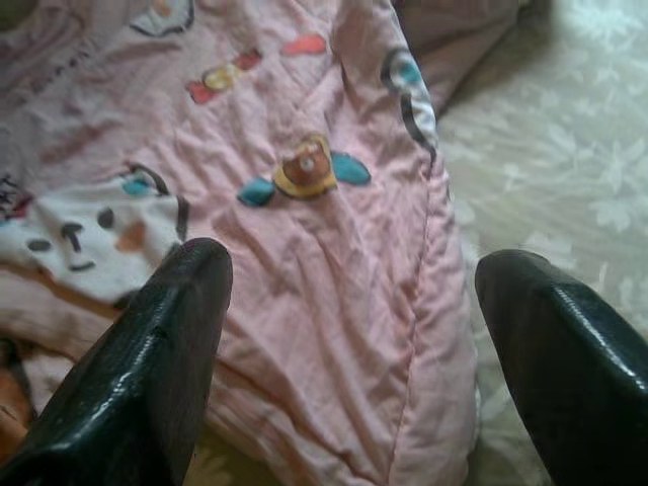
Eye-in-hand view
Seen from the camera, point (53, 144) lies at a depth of 45 cm.
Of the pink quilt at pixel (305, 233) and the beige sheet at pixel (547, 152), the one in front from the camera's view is the pink quilt.
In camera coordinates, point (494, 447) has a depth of 28 cm.
